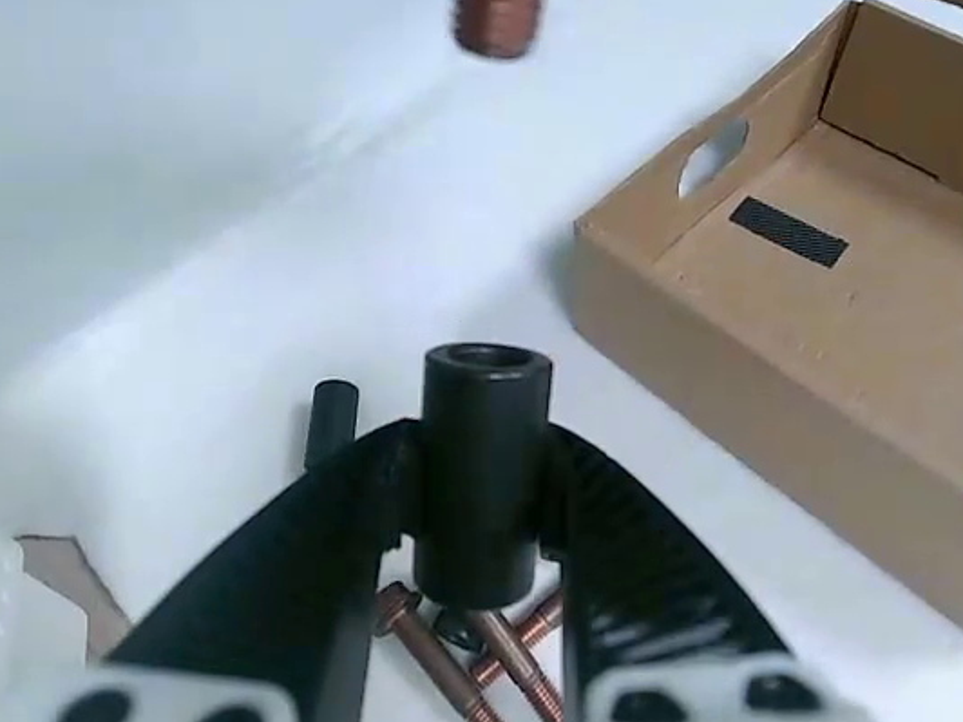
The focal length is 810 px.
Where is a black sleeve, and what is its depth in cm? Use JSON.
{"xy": [487, 467], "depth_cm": 12.6}
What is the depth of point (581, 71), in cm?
42.7
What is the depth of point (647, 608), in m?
0.091
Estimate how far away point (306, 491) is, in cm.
11.4
